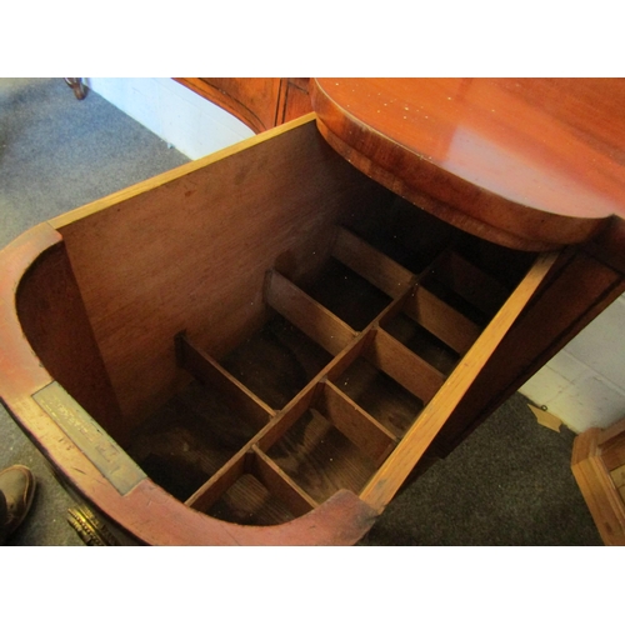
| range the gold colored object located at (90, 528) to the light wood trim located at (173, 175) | 41.9 cm |
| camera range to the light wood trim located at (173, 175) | 69.7 cm |
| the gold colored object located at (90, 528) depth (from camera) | 73.8 cm |
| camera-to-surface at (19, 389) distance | 52.2 cm |
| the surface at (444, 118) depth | 74.6 cm |
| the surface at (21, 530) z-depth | 101.0 cm |
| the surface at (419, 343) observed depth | 106.9 cm |
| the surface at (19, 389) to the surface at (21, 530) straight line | 60.8 cm |
